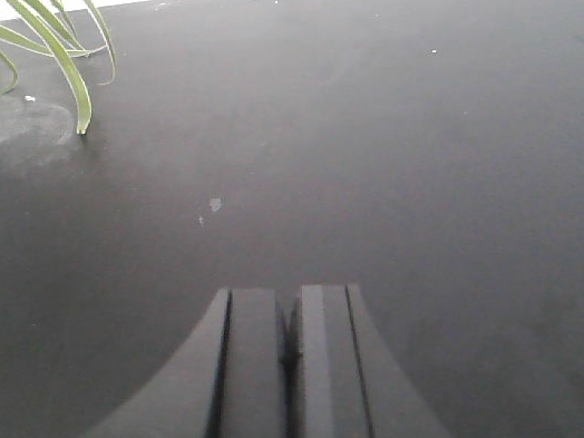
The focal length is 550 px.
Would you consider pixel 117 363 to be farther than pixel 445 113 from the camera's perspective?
No

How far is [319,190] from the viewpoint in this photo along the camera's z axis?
37.0cm

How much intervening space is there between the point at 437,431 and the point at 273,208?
29.0cm

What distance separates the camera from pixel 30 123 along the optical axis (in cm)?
50.8

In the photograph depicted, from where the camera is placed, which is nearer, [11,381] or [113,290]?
[11,381]

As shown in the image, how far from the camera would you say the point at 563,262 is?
0.957 feet

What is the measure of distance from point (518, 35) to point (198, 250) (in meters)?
0.375

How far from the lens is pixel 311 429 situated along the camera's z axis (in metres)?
0.079

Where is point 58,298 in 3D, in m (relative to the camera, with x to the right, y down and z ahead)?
(-0.134, 0.045, 0.321)

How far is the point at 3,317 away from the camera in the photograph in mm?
314

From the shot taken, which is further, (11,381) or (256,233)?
(256,233)

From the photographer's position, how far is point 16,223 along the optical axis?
0.386 m

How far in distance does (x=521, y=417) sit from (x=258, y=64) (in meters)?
0.415

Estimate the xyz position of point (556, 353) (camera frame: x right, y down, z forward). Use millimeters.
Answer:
(117, 59, 251)

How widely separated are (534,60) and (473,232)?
23.3 cm

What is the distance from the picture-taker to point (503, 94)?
1.424ft

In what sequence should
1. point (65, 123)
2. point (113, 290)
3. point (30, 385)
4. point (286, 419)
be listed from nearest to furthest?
point (286, 419) → point (30, 385) → point (113, 290) → point (65, 123)

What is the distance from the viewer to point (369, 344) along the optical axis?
95 millimetres

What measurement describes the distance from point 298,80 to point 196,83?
10.3 cm

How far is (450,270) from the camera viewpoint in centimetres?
29.8

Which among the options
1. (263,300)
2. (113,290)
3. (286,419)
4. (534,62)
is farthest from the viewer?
(534,62)

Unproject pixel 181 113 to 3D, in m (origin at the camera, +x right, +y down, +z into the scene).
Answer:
(-0.099, -0.094, 0.487)

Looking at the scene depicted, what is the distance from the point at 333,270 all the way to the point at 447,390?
91 millimetres
